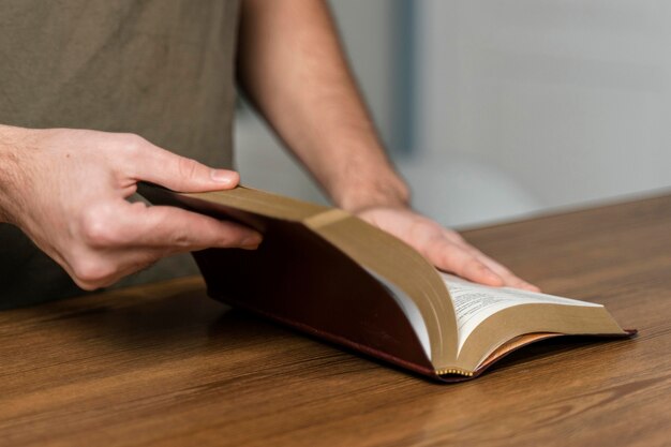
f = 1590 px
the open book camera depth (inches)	35.3
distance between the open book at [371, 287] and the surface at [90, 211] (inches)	6.4
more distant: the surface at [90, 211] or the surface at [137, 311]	surface at [137, 311]
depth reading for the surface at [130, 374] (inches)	36.3
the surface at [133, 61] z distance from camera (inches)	50.6
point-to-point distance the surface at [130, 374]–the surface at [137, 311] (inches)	6.0
